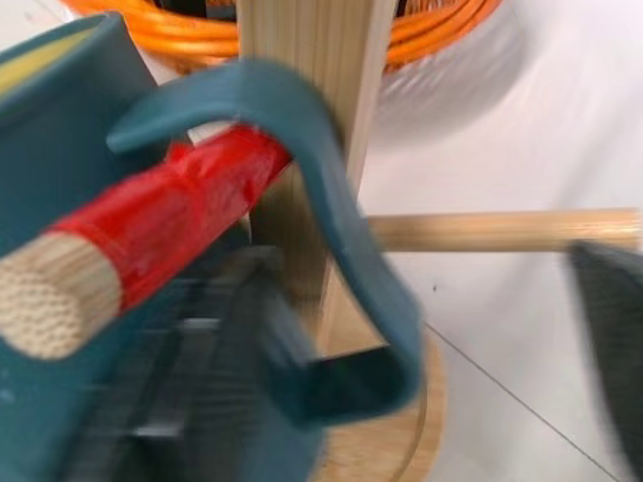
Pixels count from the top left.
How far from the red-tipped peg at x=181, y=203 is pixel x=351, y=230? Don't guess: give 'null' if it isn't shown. 31 millimeters
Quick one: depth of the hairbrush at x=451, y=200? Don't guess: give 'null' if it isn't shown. null
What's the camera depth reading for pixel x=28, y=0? 330 millimeters
